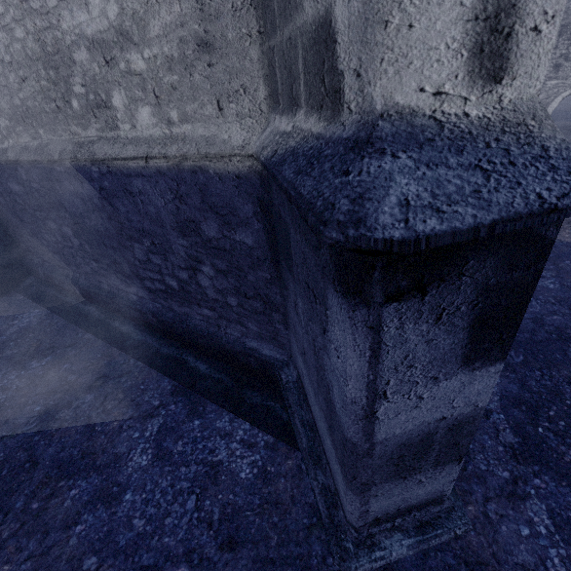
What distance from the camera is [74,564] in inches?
90.7

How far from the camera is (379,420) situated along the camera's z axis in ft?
4.12

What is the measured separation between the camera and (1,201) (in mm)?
5228

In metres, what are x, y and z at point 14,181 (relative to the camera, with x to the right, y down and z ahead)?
(-3.92, -1.50, 4.45)

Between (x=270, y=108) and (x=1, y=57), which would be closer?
(x=270, y=108)

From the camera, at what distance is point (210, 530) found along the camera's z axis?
2400 mm

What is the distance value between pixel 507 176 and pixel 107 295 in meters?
5.11

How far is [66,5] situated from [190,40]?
52.5 inches

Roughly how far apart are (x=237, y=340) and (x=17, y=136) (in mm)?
3994

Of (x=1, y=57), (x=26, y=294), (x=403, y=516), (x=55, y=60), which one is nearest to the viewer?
(x=403, y=516)

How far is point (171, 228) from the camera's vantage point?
2.94 m

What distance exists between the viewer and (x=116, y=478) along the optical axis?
2802mm

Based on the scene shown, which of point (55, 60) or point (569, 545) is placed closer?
point (569, 545)

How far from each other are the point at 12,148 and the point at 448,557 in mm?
6384

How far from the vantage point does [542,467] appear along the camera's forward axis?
253 centimetres

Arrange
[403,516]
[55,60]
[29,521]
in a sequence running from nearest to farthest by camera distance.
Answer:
[403,516], [29,521], [55,60]

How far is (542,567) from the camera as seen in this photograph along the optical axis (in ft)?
6.72

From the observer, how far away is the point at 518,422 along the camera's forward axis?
2.86 m

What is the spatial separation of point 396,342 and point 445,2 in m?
0.89

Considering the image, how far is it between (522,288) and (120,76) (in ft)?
10.1

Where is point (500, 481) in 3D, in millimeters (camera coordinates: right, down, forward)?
(1687, 1542, 2479)

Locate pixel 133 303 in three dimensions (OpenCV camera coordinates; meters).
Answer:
(-2.15, 0.25, 4.38)

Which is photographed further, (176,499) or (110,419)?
(110,419)
